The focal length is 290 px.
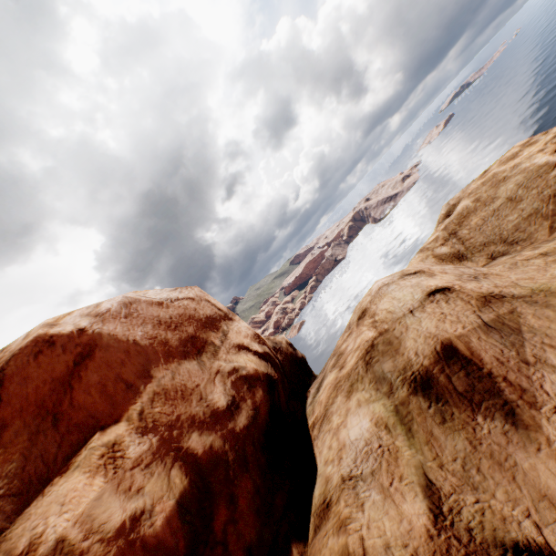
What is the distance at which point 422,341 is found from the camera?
129 inches

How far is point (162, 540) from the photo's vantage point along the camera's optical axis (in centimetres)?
213

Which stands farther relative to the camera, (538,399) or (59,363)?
(59,363)

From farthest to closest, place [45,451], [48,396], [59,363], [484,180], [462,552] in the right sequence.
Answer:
[484,180]
[59,363]
[48,396]
[45,451]
[462,552]

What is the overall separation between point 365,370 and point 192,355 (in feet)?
7.37

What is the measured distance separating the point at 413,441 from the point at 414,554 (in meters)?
0.88

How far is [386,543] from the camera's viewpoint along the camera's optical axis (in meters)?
2.10

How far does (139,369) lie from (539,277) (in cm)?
471

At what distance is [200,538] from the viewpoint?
2.34 m

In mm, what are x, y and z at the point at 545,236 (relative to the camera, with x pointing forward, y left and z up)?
(4177, -3872, 590)

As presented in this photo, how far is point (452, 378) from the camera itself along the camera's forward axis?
284 centimetres

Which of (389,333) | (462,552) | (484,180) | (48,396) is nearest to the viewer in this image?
(462,552)

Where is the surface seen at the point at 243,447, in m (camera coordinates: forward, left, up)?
(2.98, 0.35, -1.75)

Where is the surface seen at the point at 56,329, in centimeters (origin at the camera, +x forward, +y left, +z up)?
(350, 263, -62)

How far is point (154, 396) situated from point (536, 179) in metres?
6.34

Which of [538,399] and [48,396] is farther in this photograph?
[48,396]

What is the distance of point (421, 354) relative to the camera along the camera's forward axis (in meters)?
3.18

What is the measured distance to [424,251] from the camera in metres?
6.68

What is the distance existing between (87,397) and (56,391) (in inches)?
12.8

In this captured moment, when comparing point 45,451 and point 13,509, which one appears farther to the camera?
point 45,451

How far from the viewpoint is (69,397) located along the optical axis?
9.79ft

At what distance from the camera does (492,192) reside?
18.3ft

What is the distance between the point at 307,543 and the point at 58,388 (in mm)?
2868
